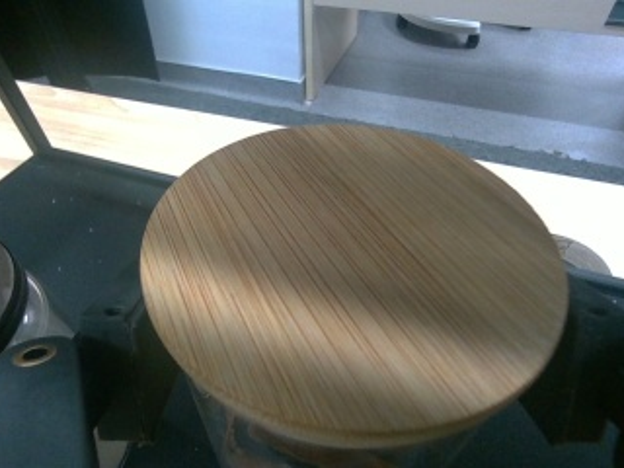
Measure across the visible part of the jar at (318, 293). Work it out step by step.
Real size ~ 6.6 cm
Opposite edges: (158, 333), (550, 237)
Size in the image = sqrt((550 - 158)**2 + (333 - 237)**2) = 404 px
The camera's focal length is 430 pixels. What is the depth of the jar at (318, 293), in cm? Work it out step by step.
Distance from the camera = focal length * real size / size in the image = 430 * 6.6 / 404 = 7.0 cm
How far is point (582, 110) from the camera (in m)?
1.426
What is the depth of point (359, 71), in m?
1.644
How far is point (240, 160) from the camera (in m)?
0.087
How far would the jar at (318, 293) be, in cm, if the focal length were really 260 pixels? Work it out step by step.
Distance from the camera = focal length * real size / size in the image = 260 * 6.6 / 404 = 4.2 cm
